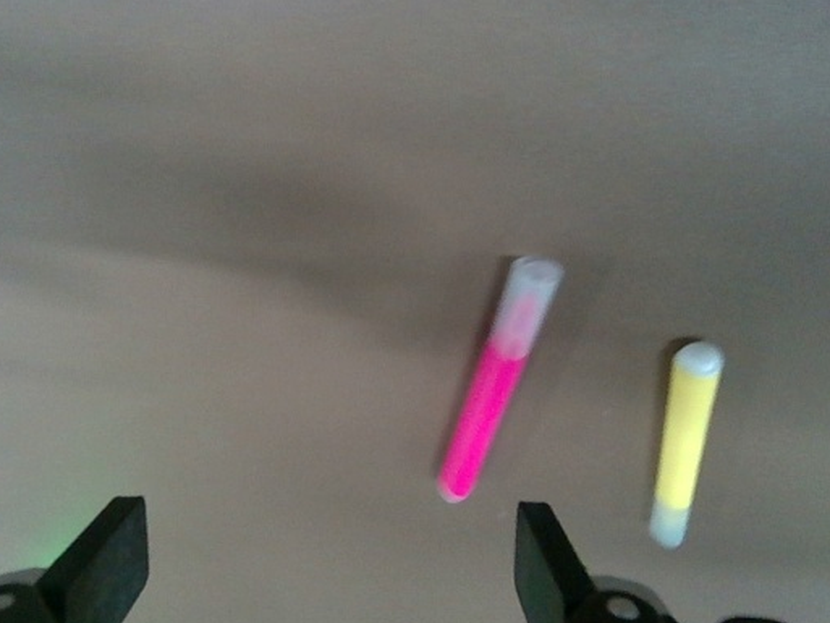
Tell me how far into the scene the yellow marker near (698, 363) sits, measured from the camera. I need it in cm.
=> About 23cm from the camera.
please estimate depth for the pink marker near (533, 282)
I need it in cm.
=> Around 21cm.
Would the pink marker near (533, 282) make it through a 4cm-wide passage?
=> Yes
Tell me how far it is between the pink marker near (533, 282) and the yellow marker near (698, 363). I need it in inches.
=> Around 3in.
